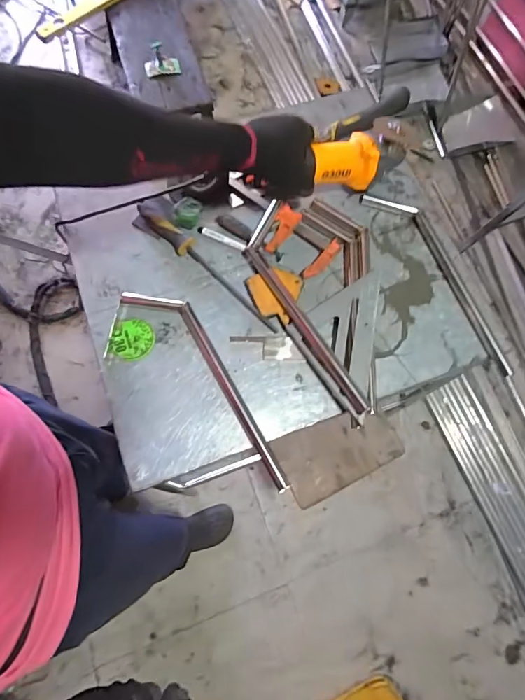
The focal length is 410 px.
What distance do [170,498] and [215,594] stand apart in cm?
32.8

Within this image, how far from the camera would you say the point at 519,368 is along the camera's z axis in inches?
63.93

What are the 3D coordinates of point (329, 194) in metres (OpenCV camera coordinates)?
(0.115, -0.268, 0.707)

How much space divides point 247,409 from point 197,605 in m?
1.003

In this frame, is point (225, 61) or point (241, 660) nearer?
point (241, 660)

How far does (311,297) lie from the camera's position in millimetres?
650

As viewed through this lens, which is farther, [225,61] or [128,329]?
[225,61]

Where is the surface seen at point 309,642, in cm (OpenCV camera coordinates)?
(14.5, 91.3, 127.8)

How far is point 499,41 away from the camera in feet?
6.575

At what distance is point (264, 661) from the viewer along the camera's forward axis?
126.4cm

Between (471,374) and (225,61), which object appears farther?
(225,61)

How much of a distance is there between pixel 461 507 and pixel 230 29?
2.503 metres

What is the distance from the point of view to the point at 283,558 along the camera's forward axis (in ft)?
4.387

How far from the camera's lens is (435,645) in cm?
129.3

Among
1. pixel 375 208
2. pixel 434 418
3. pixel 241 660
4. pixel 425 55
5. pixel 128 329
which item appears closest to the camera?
pixel 128 329

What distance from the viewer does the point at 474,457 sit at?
4.722 ft

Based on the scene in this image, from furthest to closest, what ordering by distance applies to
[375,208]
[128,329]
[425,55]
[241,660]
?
[425,55] → [241,660] → [375,208] → [128,329]

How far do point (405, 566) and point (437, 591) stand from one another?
12.5 cm

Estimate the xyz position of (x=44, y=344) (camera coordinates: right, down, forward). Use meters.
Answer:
(-0.816, -0.022, 1.531)

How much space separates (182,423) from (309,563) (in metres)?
1.005

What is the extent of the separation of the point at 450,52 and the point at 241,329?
2174mm

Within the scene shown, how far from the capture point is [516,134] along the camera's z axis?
6.743 ft

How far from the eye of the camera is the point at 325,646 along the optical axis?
4.175ft
